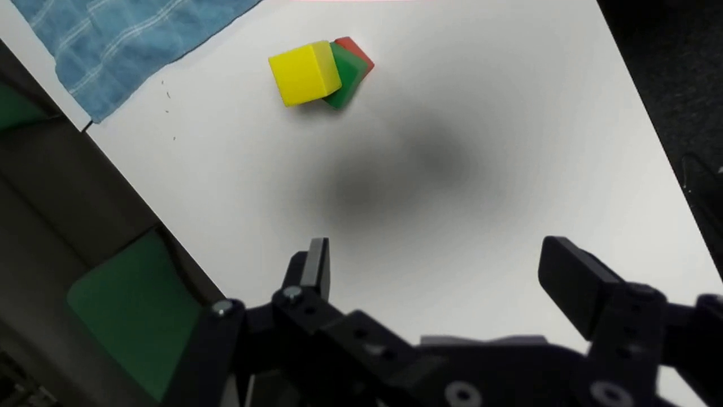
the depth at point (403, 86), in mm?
about 497 millimetres
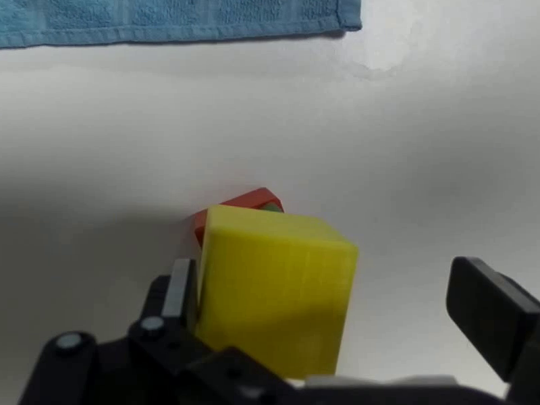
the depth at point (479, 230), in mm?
about 321 millimetres
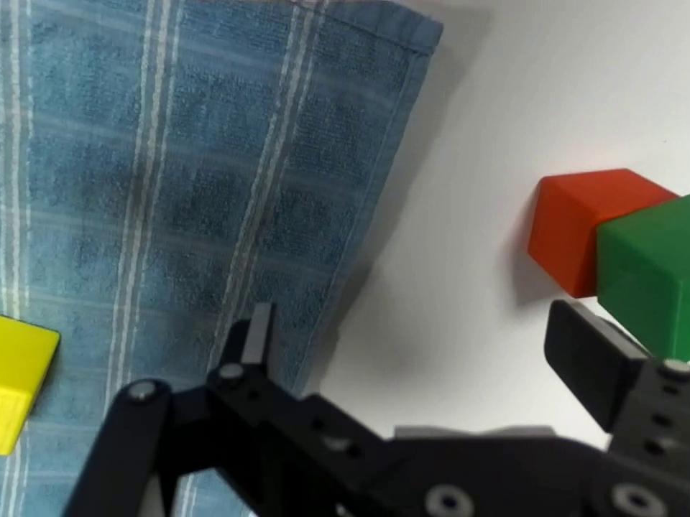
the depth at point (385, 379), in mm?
about 340 millimetres
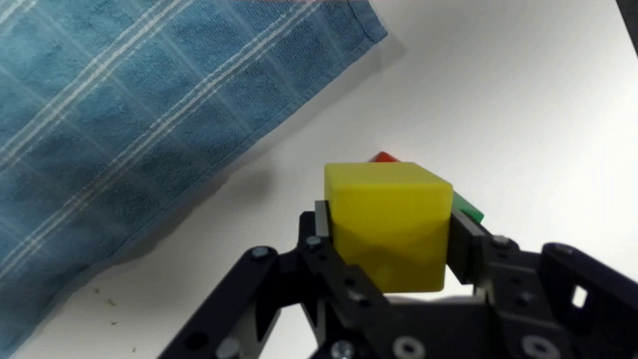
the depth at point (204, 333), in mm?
about 83 millimetres
